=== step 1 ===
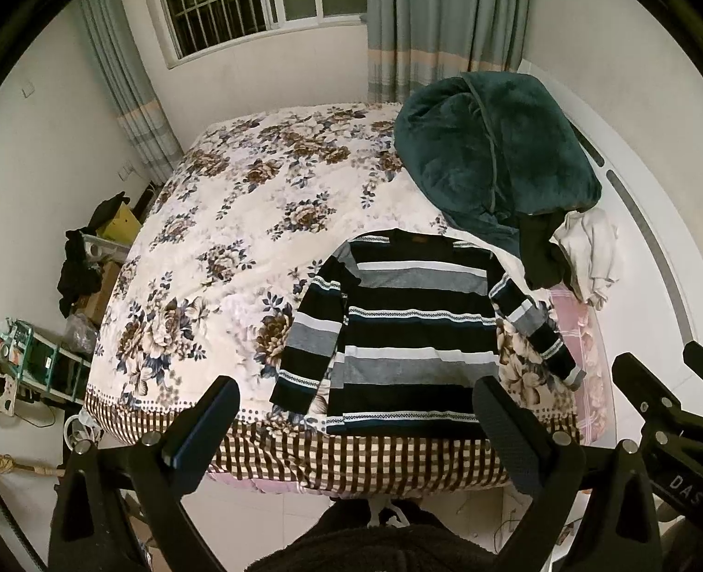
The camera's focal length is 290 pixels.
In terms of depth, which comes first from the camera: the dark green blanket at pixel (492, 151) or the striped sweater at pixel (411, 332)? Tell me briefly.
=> That's the striped sweater.
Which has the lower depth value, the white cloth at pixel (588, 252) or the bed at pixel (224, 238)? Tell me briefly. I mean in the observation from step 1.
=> It looks like the white cloth is nearer.
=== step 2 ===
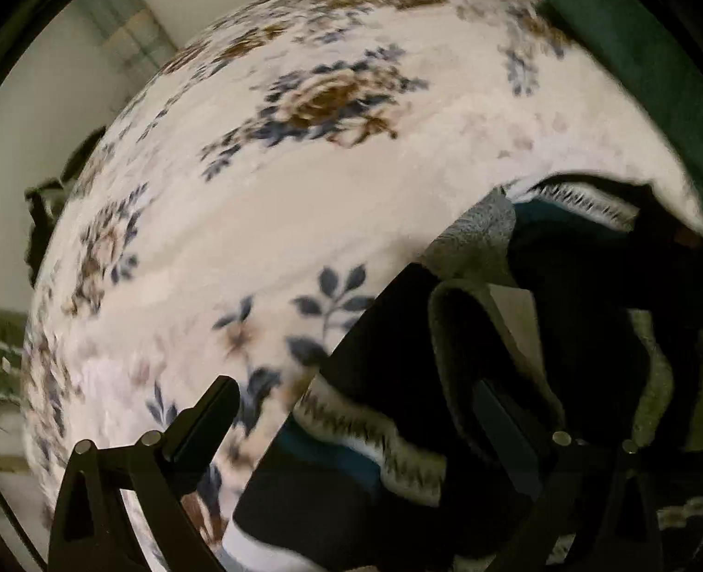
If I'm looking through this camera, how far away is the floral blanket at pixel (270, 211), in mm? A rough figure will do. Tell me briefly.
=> 213mm or so.
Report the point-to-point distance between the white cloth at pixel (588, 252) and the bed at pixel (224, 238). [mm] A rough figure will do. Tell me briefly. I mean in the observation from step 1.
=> That's roughly 1216mm.
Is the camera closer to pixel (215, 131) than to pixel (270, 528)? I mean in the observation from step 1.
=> no
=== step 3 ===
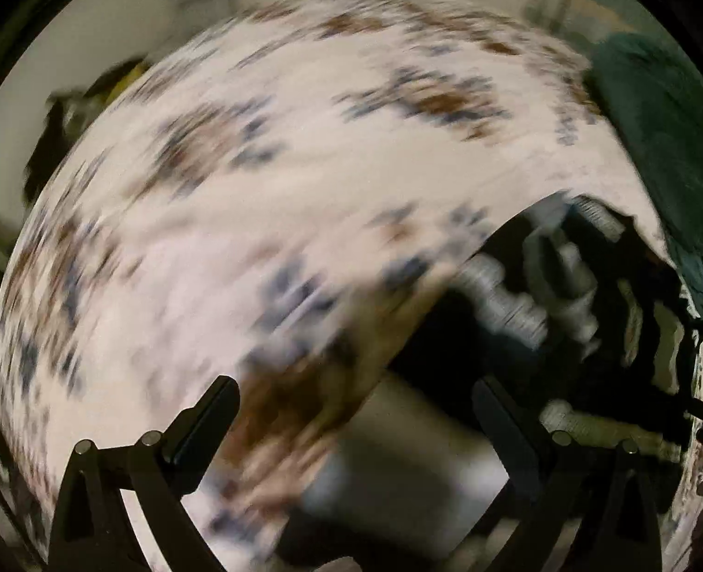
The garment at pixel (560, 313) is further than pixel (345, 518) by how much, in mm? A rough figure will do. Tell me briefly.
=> The garment at pixel (560, 313) is farther by 51mm.
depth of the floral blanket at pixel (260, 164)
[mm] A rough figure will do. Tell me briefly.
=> 276mm.
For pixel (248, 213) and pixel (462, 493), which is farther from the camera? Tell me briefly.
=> Pixel (248, 213) is the farther one.
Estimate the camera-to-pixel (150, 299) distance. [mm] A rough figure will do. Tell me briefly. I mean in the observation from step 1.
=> Looks like 818mm.
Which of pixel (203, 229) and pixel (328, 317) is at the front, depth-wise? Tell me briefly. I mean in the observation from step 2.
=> Looks like pixel (328, 317).
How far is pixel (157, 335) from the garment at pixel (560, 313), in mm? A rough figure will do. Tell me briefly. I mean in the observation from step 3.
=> roughly 366mm
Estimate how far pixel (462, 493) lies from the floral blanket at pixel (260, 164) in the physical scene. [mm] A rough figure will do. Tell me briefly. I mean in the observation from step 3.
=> They're about 358mm apart.
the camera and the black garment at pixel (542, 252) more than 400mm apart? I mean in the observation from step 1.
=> yes
